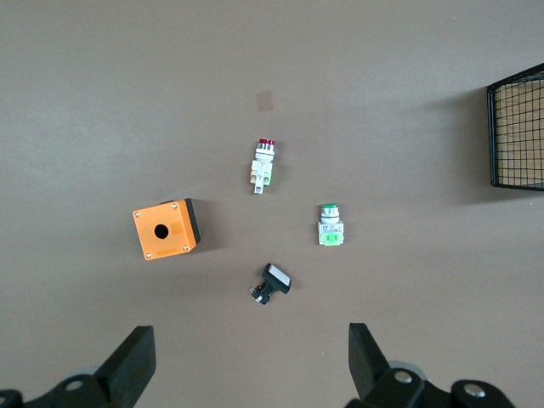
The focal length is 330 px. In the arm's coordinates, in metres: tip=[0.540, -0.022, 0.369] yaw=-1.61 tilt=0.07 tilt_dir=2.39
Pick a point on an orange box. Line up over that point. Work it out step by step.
Orange box: pixel (167, 229)
Going straight down, the gripper lands at: (278, 213)
Offset right in the image ≈ -0.169 m
Offset up in the image ≈ -0.014 m
Image right, in the arm's axes = (cos(yaw), sin(yaw)) = (cos(-1.61), sin(-1.61)) = (-0.039, -0.999)
Image up, in the arm's axes = (-sin(yaw), cos(yaw)) = (0.999, -0.039)
Move = offset right × image right + offset up × image up = -0.169 × (-0.039, -0.999) + (-0.014) × (0.999, -0.039) = (-0.007, 0.169) m
Target = tip + move = (0.540, -0.022) + (-0.007, 0.169) = (0.533, 0.147) m
Distance to move = √((-0.007)² + 0.169²) = 0.169 m
Lined up before moving (within 0.02 m)? 0.169 ≥ 0.02, so no
